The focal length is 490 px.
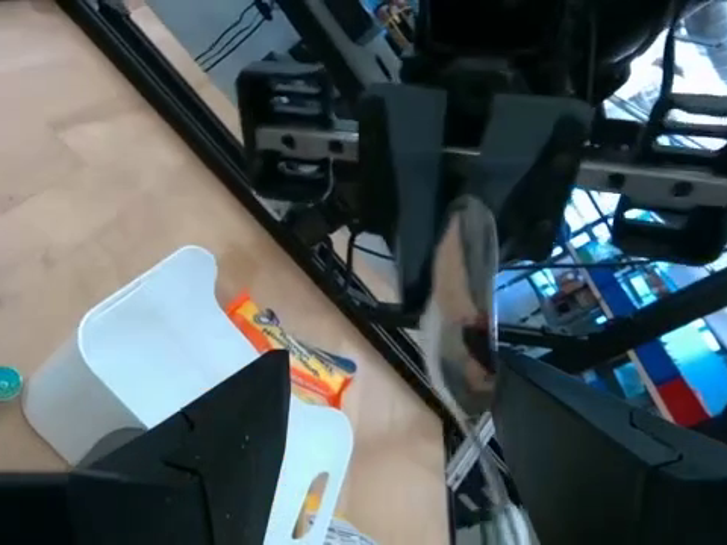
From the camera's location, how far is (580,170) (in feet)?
0.571

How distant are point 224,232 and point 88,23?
261 mm

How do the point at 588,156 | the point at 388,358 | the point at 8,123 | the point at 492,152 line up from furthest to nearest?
the point at 388,358, the point at 8,123, the point at 588,156, the point at 492,152

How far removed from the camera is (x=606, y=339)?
2.102ft

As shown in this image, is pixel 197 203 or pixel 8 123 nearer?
pixel 8 123

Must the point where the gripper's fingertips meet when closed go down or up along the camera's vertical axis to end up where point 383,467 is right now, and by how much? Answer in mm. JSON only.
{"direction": "down", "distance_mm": 198}

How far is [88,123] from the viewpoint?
43.6 centimetres

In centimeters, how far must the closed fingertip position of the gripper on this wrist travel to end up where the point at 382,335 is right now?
57.7

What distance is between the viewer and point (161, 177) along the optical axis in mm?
483

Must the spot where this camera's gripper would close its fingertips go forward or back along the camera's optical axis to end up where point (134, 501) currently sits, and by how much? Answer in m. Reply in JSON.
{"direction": "back", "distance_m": 0.068}

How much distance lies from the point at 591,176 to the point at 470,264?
9.3 cm

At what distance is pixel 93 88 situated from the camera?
0.467 metres

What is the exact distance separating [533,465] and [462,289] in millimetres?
37

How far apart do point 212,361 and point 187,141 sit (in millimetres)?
291

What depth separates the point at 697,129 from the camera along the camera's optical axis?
169 mm

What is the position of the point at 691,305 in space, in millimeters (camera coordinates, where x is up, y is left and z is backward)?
(-40, -397, -611)

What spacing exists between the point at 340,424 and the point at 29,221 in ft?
0.892

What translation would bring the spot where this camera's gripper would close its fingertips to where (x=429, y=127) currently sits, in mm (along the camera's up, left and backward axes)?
(67, -16, -49)

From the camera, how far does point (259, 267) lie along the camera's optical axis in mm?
550

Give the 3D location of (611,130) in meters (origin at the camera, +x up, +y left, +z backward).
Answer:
(0.050, -0.087, -0.178)

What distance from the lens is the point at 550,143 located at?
0.154 m

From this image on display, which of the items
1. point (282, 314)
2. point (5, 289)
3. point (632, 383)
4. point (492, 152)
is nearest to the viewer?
point (492, 152)

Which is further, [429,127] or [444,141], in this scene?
[444,141]

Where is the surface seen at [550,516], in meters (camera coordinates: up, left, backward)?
(-0.040, -0.031, -0.081)

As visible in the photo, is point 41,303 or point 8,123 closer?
point 41,303

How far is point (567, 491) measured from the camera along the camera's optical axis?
77mm
